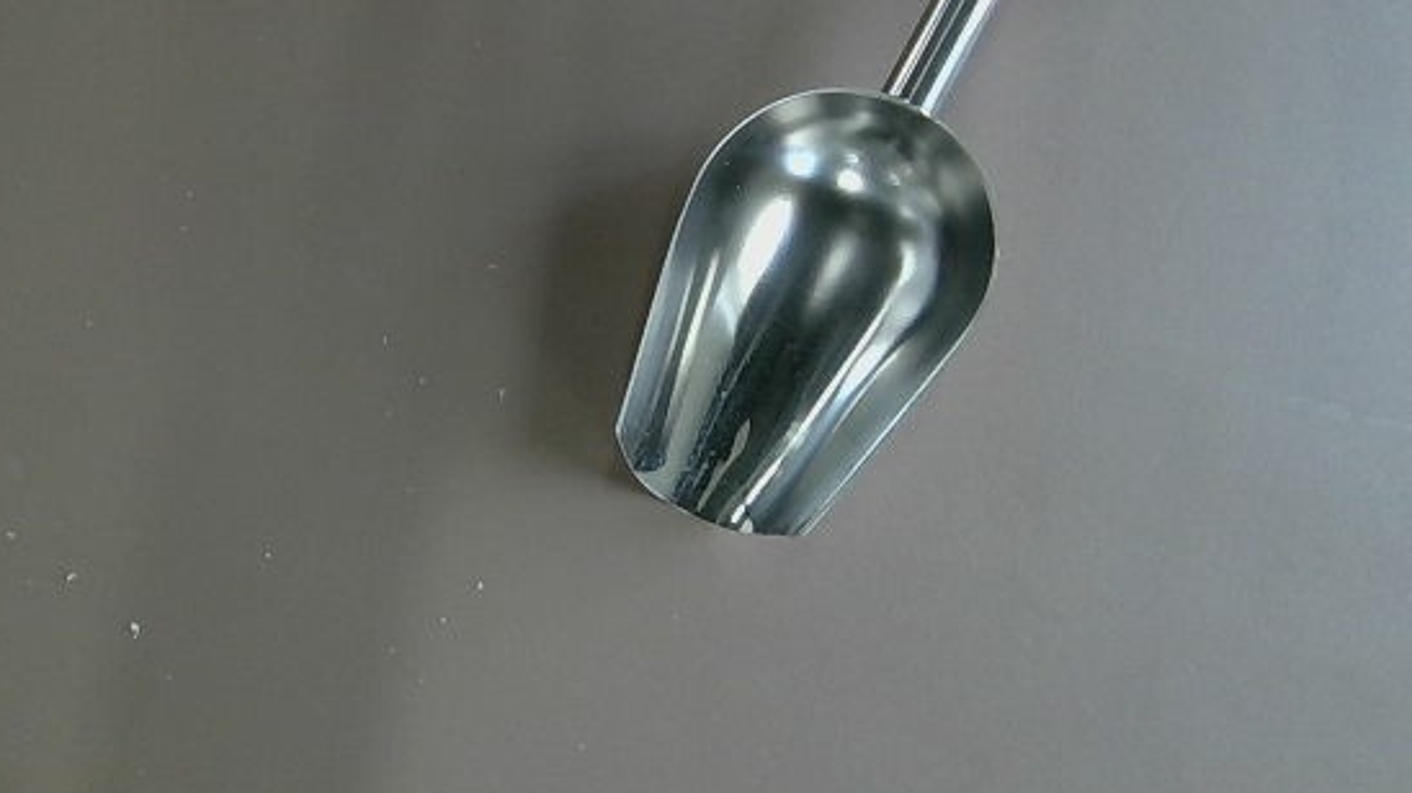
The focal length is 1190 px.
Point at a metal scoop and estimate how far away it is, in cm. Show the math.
Pixel: (830, 256)
Endpoints: (742, 124), (991, 223)
Size in the image = √((991 − 742)² + (223 − 124)²) = 268 px
Physical size ≈ 8.2 cm
Distance = focal length × physical size / size in the image = 1190 × 8.2 / 268 = 36.4 cm
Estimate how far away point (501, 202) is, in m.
0.408
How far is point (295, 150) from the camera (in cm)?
40.7
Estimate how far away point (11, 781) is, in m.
0.383
